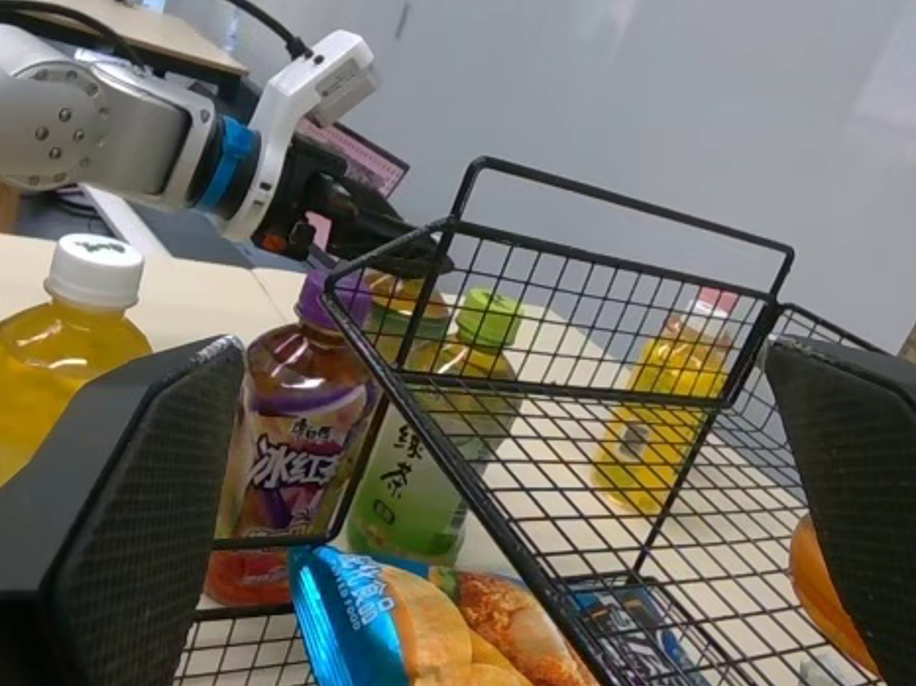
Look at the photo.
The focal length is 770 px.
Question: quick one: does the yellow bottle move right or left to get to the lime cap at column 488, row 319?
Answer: Right.

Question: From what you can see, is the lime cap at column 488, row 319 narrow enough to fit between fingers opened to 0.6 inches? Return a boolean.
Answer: False

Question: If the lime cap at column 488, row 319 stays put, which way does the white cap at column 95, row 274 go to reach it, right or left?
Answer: Right.

